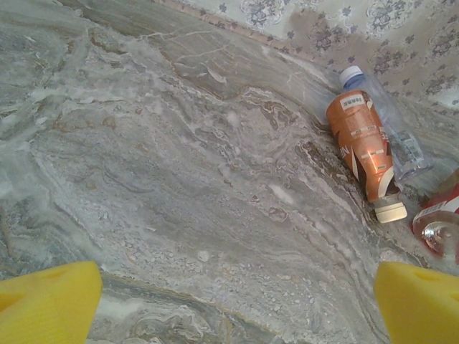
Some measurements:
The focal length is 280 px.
The brown bottle located at (356, 125) is the target; the vertical direction the white cap located at (353, 71) needs to travel in the image is down.
Carrying the red-and-white bottle located at (435, 225) to the white cap located at (353, 71) means a horizontal move to the left in the frame.
To reach the red-and-white bottle located at (435, 225), the brown bottle located at (356, 125) would have to move horizontally in the image, toward the right.
The way the red-and-white bottle located at (435, 225) must go, vertically in the frame, to land at the white cap located at (353, 71) is up.
